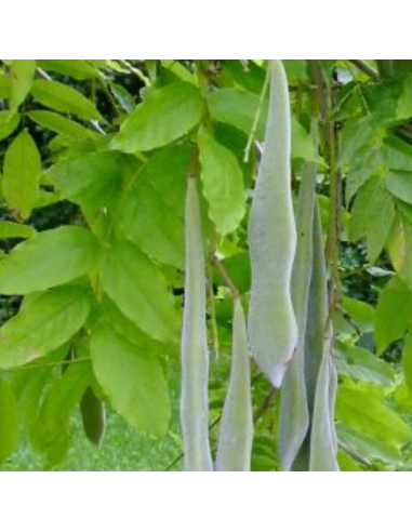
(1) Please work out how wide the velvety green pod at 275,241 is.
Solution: Somewhere near 1.8 centimetres.
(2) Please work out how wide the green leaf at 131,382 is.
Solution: Somewhere near 2.8 centimetres.
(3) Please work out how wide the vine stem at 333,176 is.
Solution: Somewhere near 0.4 centimetres.
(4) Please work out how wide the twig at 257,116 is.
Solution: Somewhere near 0.2 centimetres.
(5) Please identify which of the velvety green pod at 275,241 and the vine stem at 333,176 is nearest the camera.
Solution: The velvety green pod, by the look of it.
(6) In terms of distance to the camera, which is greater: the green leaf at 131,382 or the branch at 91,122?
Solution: The branch is further.
